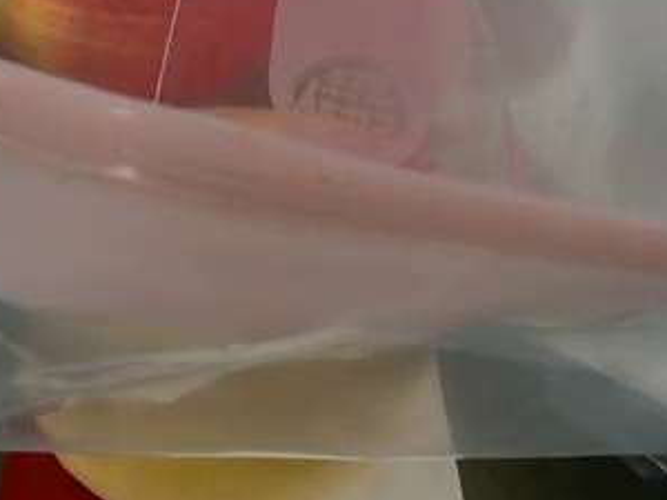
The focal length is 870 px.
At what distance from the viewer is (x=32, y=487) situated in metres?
0.130

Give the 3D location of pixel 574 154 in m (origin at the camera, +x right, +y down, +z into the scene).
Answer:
(0.047, -0.019, 0.175)

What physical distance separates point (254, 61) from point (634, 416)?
7.1 cm

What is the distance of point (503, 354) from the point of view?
0.124 meters

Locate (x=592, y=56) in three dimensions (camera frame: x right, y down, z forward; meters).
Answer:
(0.050, -0.038, 0.171)

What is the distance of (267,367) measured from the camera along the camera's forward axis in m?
0.128

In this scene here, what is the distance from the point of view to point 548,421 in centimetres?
10.2

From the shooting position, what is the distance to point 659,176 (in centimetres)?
16.8

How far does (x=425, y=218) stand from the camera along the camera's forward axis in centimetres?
13.1

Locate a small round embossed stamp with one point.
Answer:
(350,98)

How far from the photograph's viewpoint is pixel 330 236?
12.5cm

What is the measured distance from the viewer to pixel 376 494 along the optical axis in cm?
20.4
